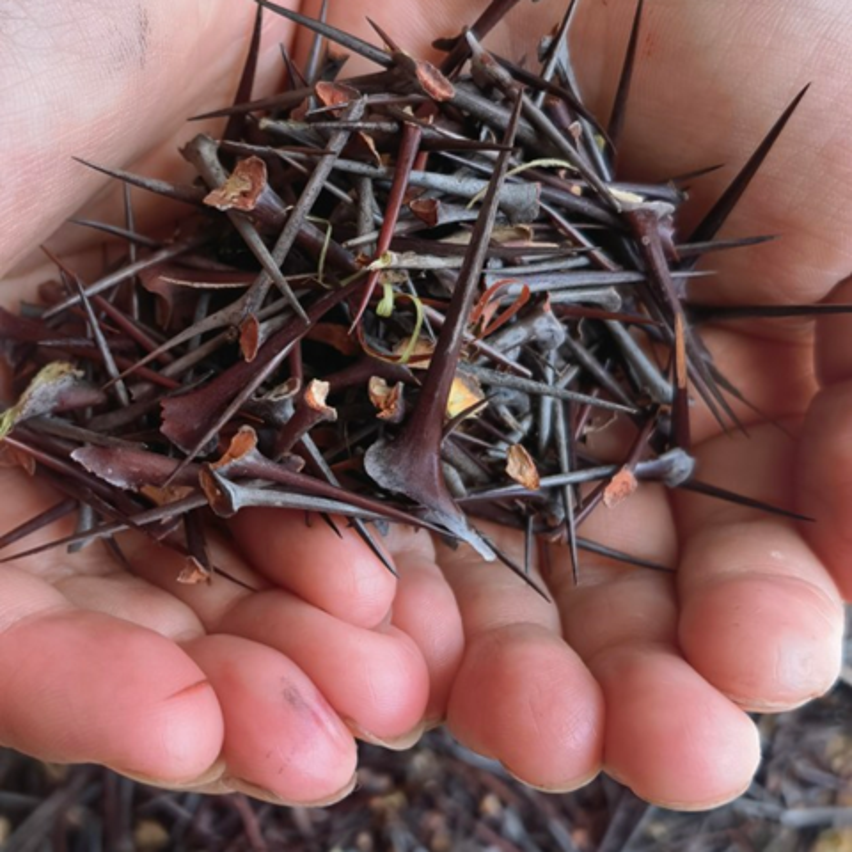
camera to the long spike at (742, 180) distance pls 0.167 m
